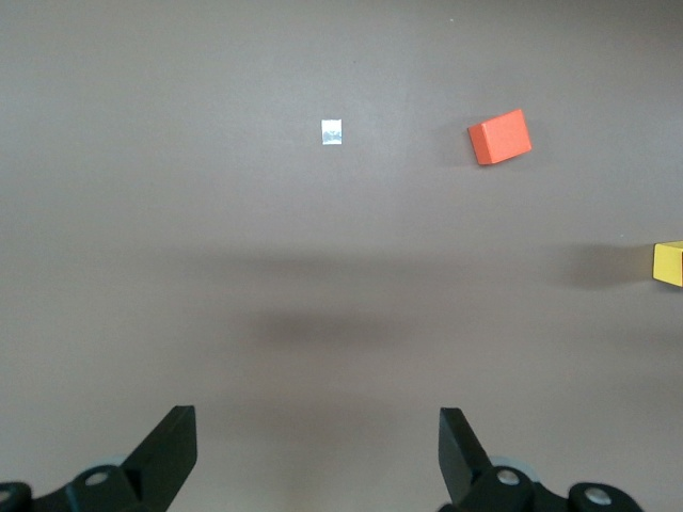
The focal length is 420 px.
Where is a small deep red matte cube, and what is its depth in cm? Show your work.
Pixel: (502, 139)
Endpoints: (474, 147), (526, 129)
Size in the image = √((526 - 474)² + (147 - 129)²) = 55 px
Actual size ≈ 6.2 cm
Depth = focal length × actual size / size in the image = 420 × 6.2 / 55 = 47.3 cm
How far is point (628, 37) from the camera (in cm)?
50.7
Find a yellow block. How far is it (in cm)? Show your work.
Pixel: (667, 269)
Endpoints: (668, 242), (668, 282)
Size in the image = 282 - 242 = 40 px
Actual size ≈ 5.2 cm
Depth = focal length × actual size / size in the image = 420 × 5.2 / 40 = 54.6 cm
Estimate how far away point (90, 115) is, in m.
0.50
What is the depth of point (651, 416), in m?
0.61
